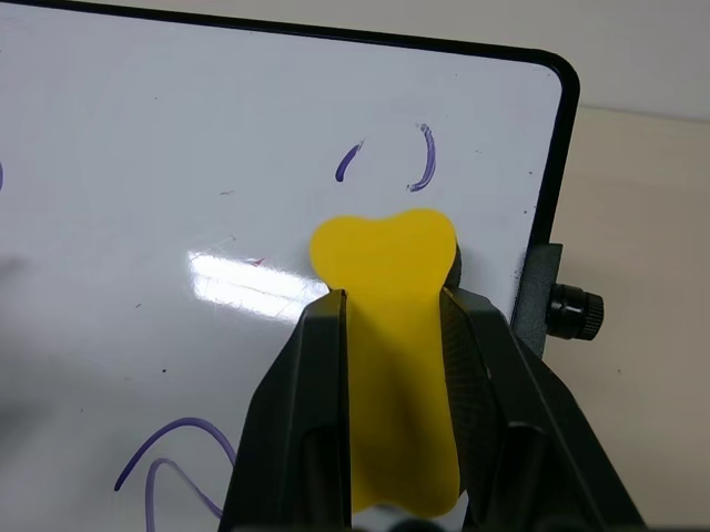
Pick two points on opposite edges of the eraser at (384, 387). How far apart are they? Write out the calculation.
Physical span ~ 6.5 cm
Edges: (382, 219), (386, 503)
Apparent span = sqrt((386 - 382)**2 + (503 - 219)**2) = 284 px
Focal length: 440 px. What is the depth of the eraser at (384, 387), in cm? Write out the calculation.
Distance from the camera = focal length * physical span / apparent span = 440 * 6.5 / 284 = 10.1 cm
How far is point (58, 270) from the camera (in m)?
0.14
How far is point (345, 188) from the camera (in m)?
0.13
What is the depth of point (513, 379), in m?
0.07
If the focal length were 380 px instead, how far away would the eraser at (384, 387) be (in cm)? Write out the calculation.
Distance from the camera = focal length * physical span / apparent span = 380 * 6.5 / 284 = 8.7 cm
